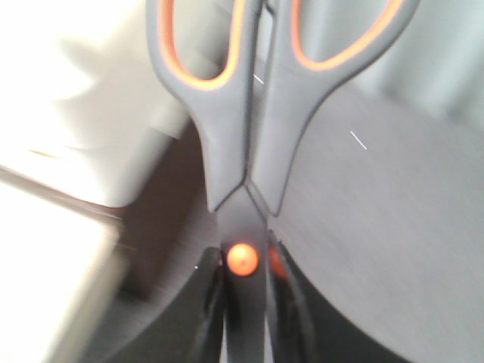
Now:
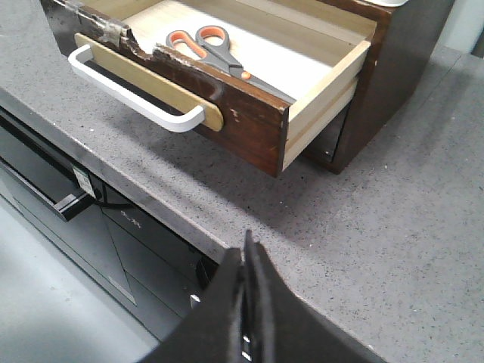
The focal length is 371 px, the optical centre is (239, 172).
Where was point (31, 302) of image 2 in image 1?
out of view
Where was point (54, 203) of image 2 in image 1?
out of view
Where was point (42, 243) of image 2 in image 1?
out of view
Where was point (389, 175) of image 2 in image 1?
hidden
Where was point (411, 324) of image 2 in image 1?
out of view
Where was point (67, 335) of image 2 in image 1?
out of view
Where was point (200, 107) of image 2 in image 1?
out of view
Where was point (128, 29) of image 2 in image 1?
out of view
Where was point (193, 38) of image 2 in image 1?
out of view
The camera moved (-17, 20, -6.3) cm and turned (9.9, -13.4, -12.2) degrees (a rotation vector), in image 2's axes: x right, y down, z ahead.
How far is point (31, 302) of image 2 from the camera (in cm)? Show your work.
Match in image 1: out of view, so can't triangulate
Depth by eye ~ 127.1 cm
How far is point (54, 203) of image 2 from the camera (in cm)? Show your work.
Match in image 1: out of view, so can't triangulate
Depth by eye ~ 74.2 cm
